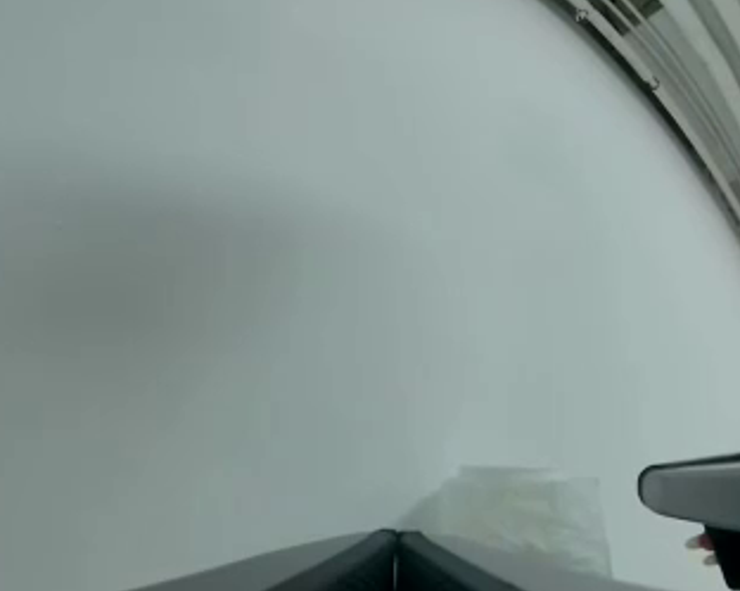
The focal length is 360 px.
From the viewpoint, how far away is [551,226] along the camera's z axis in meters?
0.33

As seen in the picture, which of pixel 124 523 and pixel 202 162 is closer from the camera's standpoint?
pixel 124 523

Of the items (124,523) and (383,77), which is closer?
(124,523)

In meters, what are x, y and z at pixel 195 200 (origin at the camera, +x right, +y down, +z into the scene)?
(-0.090, -0.051, 0.179)

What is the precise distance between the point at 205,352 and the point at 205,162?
0.348 ft

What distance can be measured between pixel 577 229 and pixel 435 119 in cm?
18.5

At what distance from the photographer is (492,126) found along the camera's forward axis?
33.9cm

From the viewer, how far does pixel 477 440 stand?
204 mm

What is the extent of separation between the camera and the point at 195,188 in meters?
0.18

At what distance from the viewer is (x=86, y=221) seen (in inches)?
5.93

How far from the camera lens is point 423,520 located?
0.17m

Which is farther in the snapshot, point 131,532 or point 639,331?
point 639,331

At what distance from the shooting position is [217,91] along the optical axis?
210mm

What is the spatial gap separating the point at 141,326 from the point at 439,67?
0.35 m

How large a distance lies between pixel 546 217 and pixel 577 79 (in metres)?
0.41

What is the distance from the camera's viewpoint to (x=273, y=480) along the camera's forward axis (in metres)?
0.15

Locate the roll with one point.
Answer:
(513, 520)

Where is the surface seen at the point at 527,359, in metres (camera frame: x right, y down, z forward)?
(0.117, 0.045, 0.249)
